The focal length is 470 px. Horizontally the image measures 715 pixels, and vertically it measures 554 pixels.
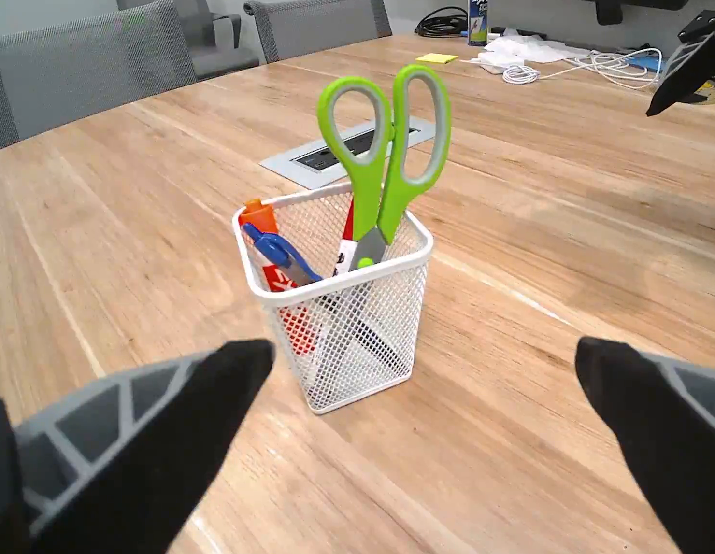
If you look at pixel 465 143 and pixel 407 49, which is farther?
pixel 407 49

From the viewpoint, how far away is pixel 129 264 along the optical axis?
458 millimetres

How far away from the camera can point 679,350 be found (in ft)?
0.985

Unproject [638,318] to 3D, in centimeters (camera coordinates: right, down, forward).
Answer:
(21.2, 3.5, 33.1)

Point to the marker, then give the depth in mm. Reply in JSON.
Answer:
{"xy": [260, 222], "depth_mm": 283}

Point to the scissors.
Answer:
(385,153)

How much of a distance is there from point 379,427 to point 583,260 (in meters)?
0.236

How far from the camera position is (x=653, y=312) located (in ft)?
1.094

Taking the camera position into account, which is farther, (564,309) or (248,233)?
(564,309)

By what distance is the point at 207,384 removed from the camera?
3.64 inches

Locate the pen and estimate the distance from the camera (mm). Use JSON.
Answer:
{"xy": [282, 257], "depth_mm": 263}

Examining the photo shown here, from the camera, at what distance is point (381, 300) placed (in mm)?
263

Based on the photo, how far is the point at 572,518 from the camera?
0.229 meters

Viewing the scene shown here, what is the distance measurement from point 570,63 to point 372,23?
63.4cm

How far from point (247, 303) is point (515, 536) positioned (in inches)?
10.28

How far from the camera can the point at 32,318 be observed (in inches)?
15.94

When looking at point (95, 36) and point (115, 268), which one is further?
point (95, 36)

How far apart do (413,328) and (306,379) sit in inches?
2.76

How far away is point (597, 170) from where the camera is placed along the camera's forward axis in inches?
20.60

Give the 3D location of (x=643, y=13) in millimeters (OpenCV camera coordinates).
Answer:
(681, -629, 947)
